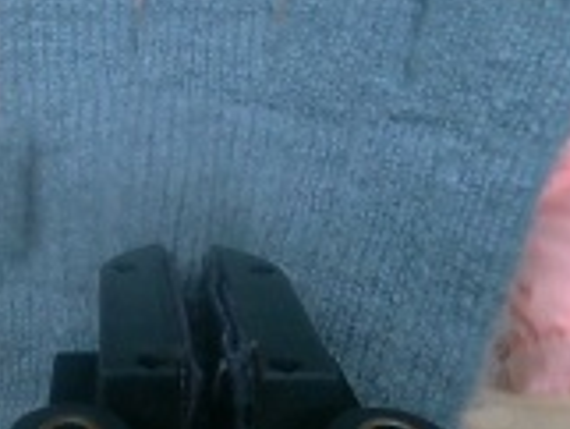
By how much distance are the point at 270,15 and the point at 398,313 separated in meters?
0.05

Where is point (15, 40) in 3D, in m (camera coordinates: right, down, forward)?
(-0.041, -0.027, 0.114)

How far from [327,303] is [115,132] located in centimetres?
4.2

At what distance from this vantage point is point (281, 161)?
0.389 feet

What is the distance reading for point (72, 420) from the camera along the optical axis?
0.07m

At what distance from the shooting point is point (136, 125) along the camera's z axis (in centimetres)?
11.8

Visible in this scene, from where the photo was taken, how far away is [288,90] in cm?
11.8

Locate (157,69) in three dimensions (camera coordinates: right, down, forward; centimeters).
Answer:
(-1.9, -2.2, 11.7)

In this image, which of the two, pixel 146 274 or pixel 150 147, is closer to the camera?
pixel 146 274

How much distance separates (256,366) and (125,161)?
0.05 meters

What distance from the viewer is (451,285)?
0.12 metres

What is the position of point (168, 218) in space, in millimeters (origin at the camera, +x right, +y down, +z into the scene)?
(-18, 0, 120)

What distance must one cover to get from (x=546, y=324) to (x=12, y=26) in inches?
5.22

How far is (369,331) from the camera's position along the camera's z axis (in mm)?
123

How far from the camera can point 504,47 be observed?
0.375 ft

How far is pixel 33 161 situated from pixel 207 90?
29mm

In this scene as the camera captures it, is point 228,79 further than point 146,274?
Yes

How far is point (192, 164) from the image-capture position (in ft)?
0.39

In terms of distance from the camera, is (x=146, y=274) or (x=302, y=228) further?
(x=302, y=228)

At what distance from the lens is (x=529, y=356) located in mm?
191
